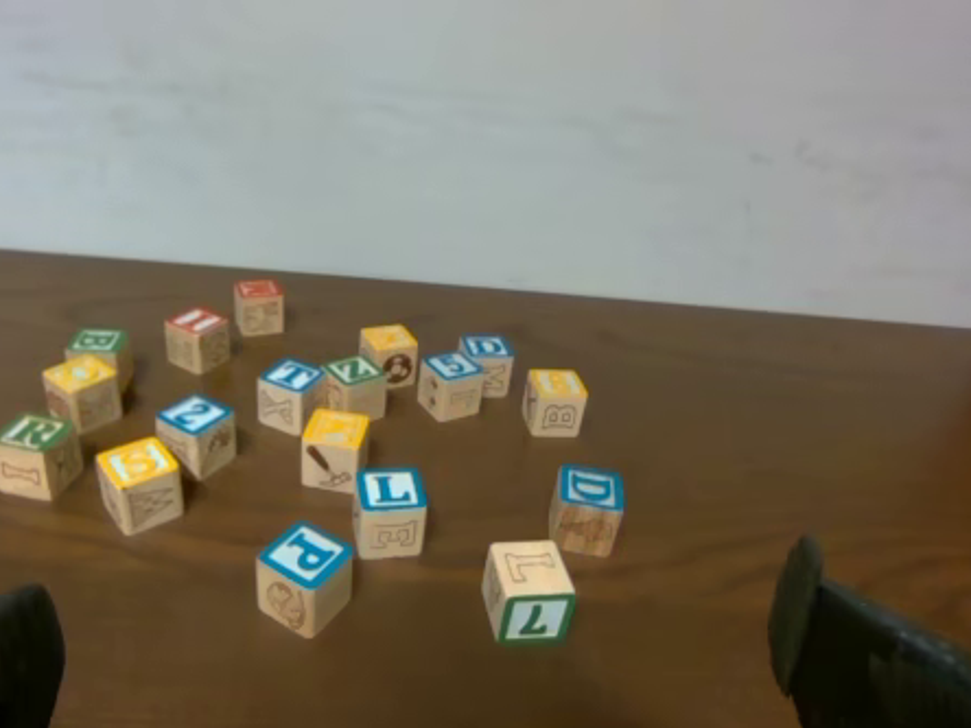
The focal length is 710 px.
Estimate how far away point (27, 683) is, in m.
0.08
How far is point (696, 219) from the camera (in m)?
0.59
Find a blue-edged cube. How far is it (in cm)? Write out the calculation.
Pixel: (390, 499)
Edges: (389, 468), (389, 556)
Apparent span = 556 - 468 = 88 px
Actual span ≈ 4.1 cm
Depth = focal length · actual span / apparent span = 710 · 4.1 / 88 = 33.1 cm
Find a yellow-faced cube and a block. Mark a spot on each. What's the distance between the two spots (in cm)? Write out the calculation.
Yellow-faced cube: pixel (138, 468), depth ≈ 33.0 cm
Block: pixel (309, 558), depth ≈ 28.6 cm
Gap in the image plane ≈ 9.1 cm
Depth gap = 33.0 - 28.6 = 4.4 cm
Straight-line distance = √(gap in the image plane² + depth gap²) = √(9.1² + 4.4²) = 10.1 cm
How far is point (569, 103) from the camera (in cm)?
54.4
